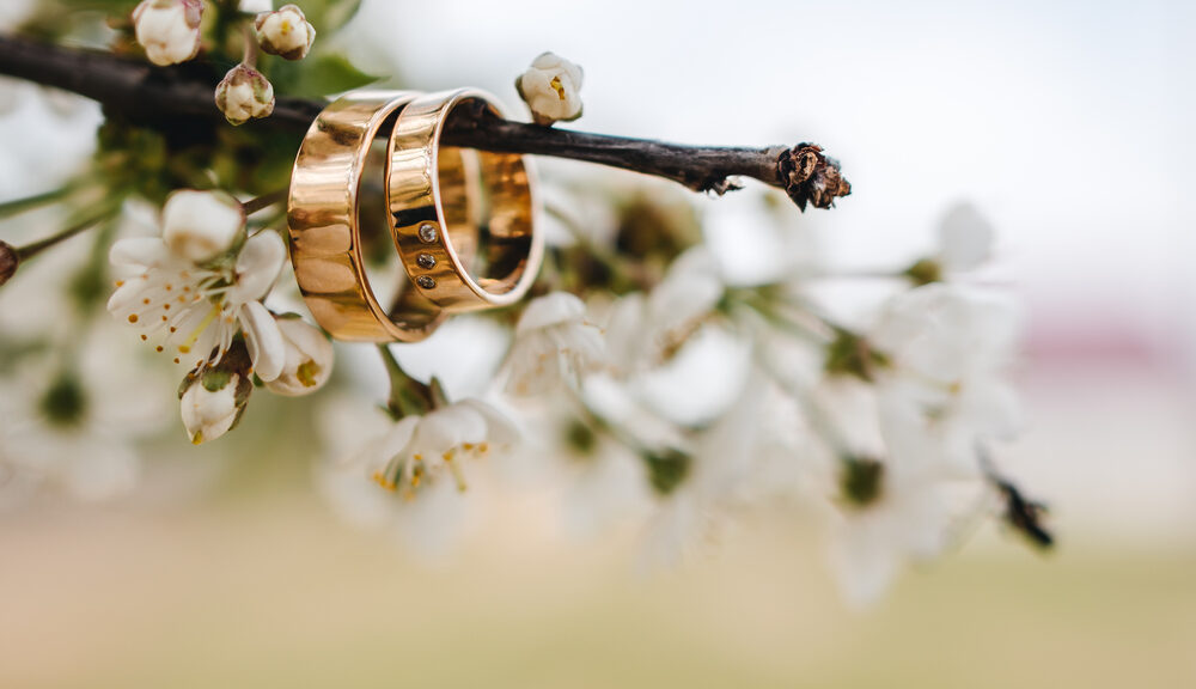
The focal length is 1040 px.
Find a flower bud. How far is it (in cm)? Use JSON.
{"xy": [217, 396], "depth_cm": 9.0}
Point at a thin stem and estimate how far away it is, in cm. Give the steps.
Position in the image: (61, 236)
Edges: (17, 256), (113, 212)
Size in the image = √((113 − 17)² + (256 − 212)²) = 106 px
True size ≈ 1.0 cm
Depth = focal length × true size / size in the image = 1040 × 1.0 / 106 = 9.8 cm
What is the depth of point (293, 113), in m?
0.099
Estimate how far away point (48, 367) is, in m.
0.147
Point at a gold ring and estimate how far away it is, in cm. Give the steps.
Position in the image: (342, 230)
Edges: (342, 96), (364, 340)
Size in the image = √((364 − 342)² + (340 − 96)²) = 245 px
True size ≈ 2.1 cm
Depth = focal length × true size / size in the image = 1040 × 2.1 / 245 = 8.9 cm
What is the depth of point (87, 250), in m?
0.145
